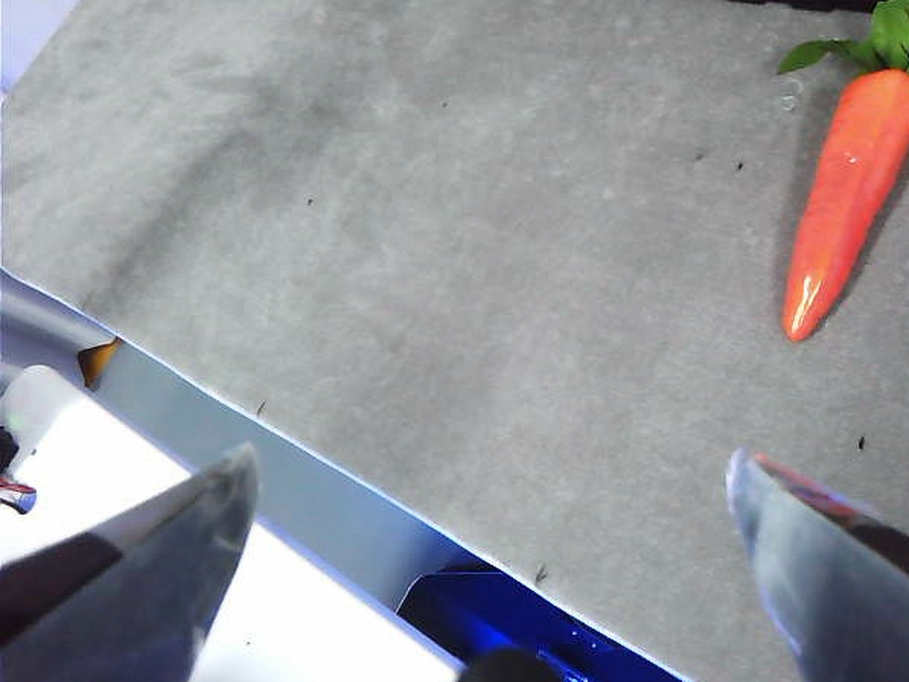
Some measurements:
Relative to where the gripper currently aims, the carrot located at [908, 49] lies 20.5 cm right and 8.2 cm up.
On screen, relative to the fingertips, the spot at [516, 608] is lower.
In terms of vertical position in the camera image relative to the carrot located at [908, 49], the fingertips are further down.
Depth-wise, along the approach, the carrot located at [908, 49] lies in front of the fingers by 25.7 cm.
